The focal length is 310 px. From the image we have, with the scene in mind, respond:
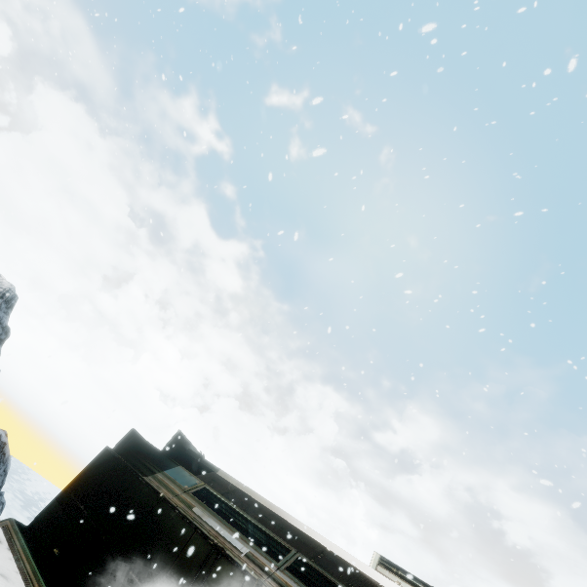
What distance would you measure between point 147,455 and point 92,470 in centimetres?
166

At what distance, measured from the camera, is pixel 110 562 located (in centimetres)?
756

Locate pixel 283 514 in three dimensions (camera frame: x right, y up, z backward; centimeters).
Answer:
(-37, -725, -1021)

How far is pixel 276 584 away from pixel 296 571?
5.68m

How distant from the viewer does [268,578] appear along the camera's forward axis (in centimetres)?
672

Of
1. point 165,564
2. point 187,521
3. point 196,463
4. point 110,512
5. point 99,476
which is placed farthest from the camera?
point 196,463

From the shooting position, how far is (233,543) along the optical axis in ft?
24.7

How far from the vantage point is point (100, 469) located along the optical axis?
32.6ft

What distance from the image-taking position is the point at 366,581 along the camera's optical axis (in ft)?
26.2

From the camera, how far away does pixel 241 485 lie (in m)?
11.4

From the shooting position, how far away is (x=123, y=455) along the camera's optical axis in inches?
416

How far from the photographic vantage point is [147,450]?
1116 centimetres

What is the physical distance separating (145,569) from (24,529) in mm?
4494

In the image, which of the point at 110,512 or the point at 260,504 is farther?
the point at 260,504

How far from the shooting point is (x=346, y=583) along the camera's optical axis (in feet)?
25.3

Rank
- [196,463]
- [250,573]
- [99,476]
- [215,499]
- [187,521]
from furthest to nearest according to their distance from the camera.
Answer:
1. [215,499]
2. [196,463]
3. [99,476]
4. [187,521]
5. [250,573]

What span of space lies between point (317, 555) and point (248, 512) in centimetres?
241

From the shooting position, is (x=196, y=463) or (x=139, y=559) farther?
(x=196, y=463)

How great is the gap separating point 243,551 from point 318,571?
79.6 inches

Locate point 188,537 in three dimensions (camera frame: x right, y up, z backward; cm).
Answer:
(-256, -593, -750)

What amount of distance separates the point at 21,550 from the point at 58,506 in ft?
5.01

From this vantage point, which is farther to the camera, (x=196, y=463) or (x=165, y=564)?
(x=196, y=463)

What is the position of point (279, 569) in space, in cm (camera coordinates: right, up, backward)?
(-34, -621, -699)
